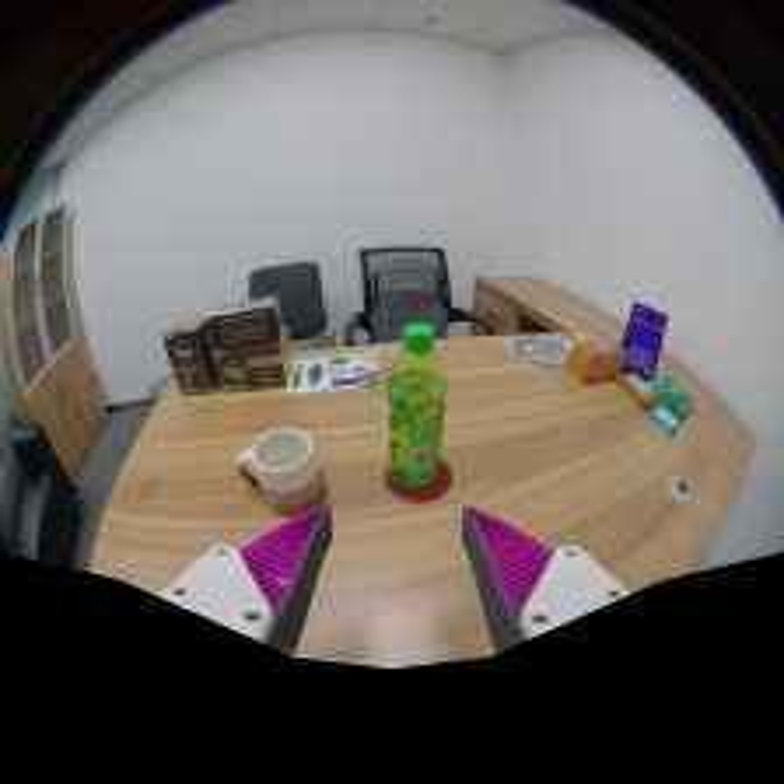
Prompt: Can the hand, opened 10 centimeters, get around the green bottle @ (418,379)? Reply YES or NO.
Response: YES

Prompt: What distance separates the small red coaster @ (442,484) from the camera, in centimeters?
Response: Estimated at 37.2 centimeters.

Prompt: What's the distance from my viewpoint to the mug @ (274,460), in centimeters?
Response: The mug @ (274,460) sits about 35.8 centimeters away.

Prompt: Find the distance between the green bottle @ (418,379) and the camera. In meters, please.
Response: Looks like 0.288 meters.

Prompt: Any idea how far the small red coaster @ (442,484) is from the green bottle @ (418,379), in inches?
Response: Close to 6.3 inches.

